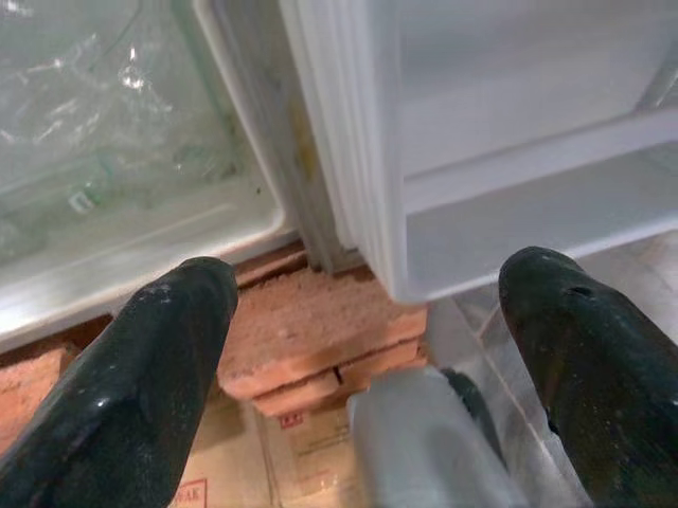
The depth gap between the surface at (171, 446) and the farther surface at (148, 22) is 256 millimetres.
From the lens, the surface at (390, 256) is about 257 millimetres away.
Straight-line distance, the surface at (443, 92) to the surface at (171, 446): 259 millimetres.
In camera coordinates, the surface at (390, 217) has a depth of 225 millimetres.
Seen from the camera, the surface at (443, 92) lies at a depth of 271 millimetres.
